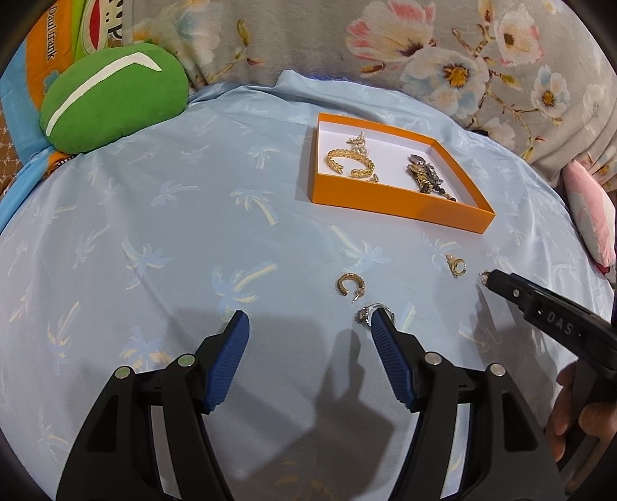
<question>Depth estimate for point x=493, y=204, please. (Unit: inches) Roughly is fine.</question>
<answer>11 inches</answer>
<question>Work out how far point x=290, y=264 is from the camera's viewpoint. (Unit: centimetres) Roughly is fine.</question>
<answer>16 centimetres</answer>
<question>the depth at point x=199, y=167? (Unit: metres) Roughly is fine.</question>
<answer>0.24 metres</answer>
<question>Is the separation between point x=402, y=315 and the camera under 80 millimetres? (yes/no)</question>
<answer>no</answer>
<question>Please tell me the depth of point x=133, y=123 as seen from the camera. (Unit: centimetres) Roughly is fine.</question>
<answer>30 centimetres</answer>
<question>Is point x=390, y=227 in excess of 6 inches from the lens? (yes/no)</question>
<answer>yes</answer>
